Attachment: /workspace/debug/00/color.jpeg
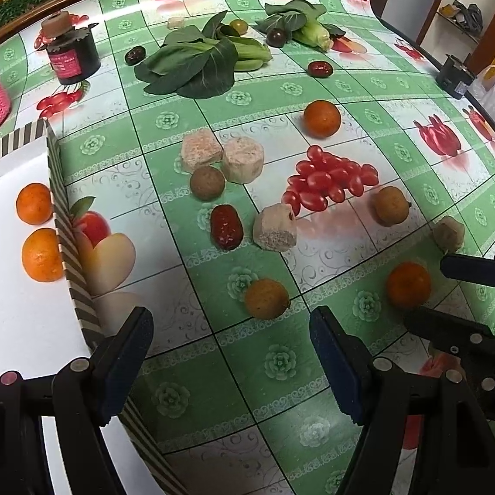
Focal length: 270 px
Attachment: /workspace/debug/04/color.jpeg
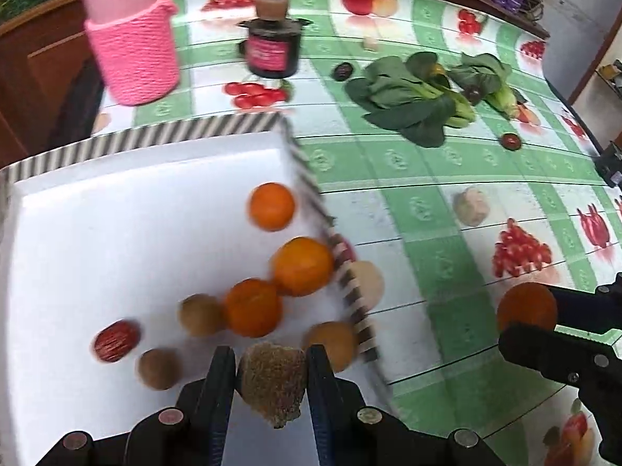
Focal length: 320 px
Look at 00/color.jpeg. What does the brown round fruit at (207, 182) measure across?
Looks like 2.3 cm.

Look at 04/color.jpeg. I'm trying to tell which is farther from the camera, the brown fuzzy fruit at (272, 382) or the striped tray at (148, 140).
The striped tray is the farther one.

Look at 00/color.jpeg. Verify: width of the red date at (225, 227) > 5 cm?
No

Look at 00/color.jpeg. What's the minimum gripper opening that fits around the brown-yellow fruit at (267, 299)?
It measures about 2.4 cm.

